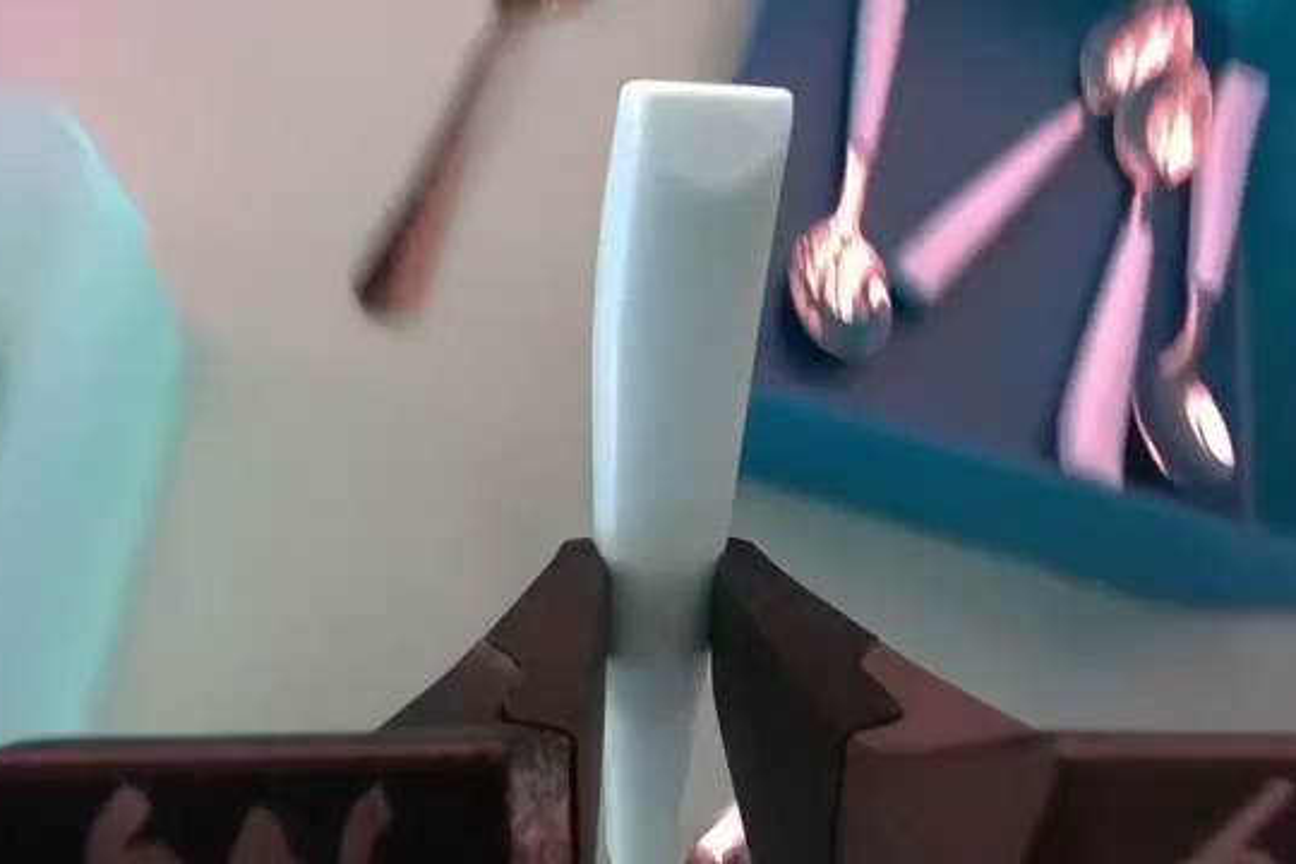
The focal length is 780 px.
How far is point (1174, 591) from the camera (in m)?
0.202
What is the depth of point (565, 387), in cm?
21.1
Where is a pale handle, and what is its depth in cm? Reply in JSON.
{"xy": [1093, 411], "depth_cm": 21.5}
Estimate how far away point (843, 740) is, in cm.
5.9
